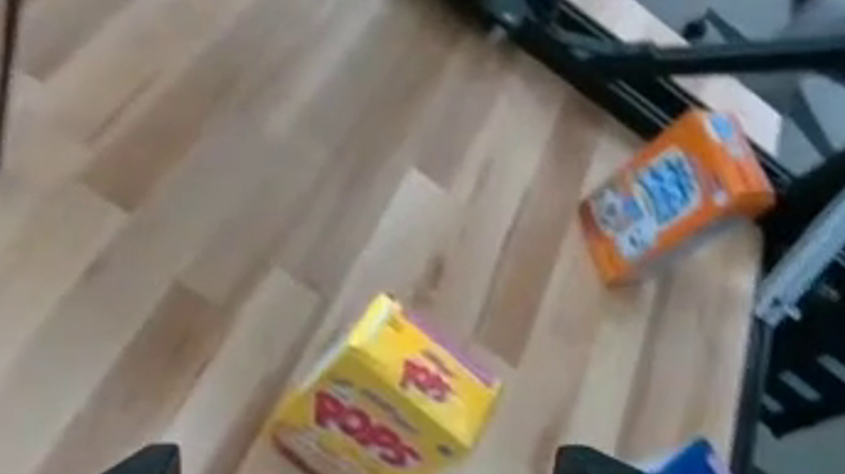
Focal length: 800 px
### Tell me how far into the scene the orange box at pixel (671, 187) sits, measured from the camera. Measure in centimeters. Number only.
55.7

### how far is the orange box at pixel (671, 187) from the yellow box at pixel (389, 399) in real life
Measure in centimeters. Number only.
32.5

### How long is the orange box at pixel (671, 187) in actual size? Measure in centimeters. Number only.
12.9

